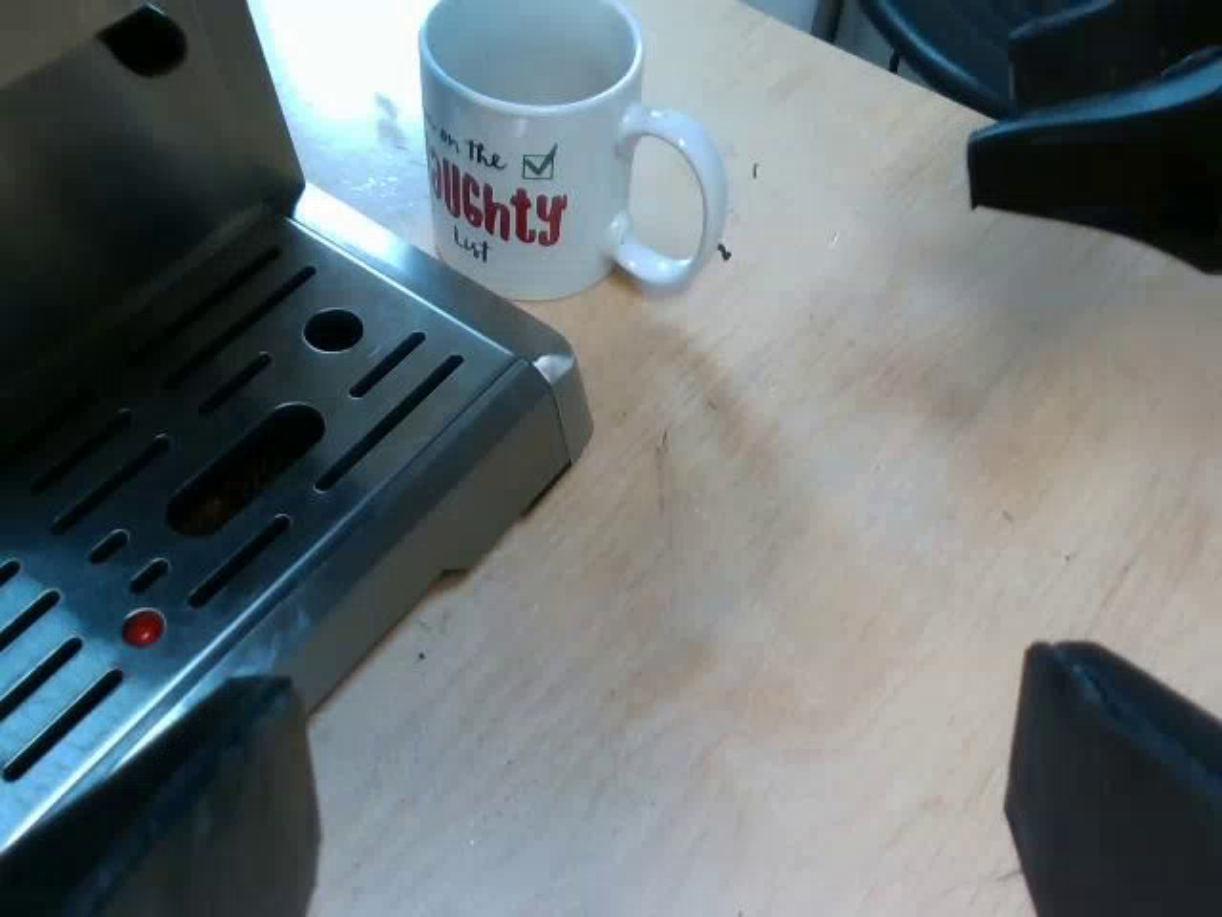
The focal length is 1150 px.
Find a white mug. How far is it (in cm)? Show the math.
Pixel: (535, 146)
Endpoints: (426, 155), (704, 135)
Size in pixels = √((704 - 426)² + (155 - 135)²) = 279 px
Physical size ≈ 10.4 cm
Depth = focal length × physical size / size in pixels = 1150 × 10.4 / 279 = 42.9 cm
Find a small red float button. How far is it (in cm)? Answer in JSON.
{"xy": [142, 625], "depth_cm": 31.3}
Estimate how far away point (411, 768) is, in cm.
35.3
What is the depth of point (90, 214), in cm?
34.2
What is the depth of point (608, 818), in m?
0.350
